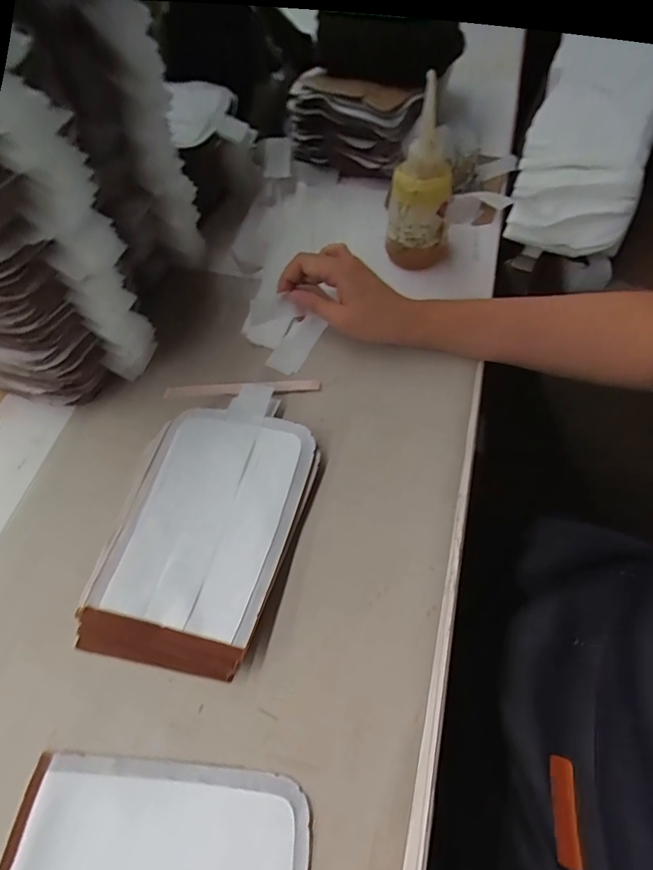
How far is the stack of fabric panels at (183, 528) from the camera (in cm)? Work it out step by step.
Opposite edges: (247, 415), (148, 664)
Physical span ≈ 21.4 cm
Span in pixels = sqrt((247 - 148)^2 + (664 - 415)^2) = 268 px
Focal length ≈ 470 px
Depth = focal length * physical span / span in pixels = 470 * 21.4 / 268 = 37.5 cm
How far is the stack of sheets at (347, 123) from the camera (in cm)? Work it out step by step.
Opposite edges: (286, 103), (412, 129)
Physical span ≈ 16.1 cm
Span in pixels = sqrt((412 - 286)^2 + (129 - 103)^2) = 129 px
Depth = focal length * physical span / span in pixels = 470 * 16.1 / 129 = 58.7 cm
